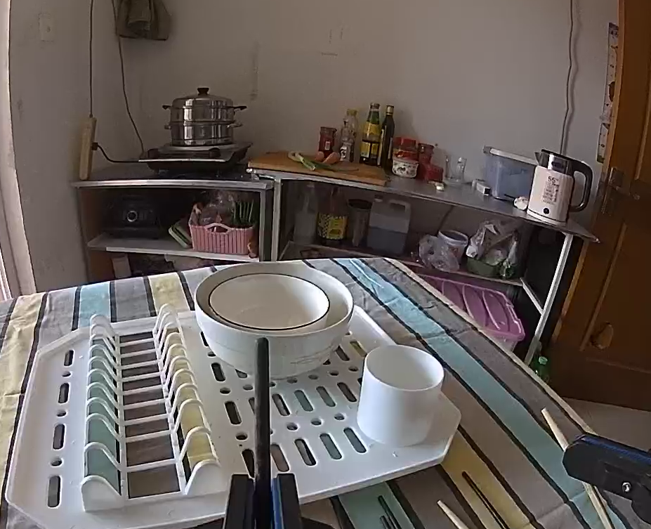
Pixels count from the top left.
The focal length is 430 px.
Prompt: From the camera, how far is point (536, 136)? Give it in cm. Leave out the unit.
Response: 163.1

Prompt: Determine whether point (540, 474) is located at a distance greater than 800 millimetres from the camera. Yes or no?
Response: No

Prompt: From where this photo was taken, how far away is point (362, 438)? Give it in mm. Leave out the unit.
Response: 345

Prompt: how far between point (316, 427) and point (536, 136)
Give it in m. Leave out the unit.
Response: 1.721

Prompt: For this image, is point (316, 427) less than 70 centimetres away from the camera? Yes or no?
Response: Yes

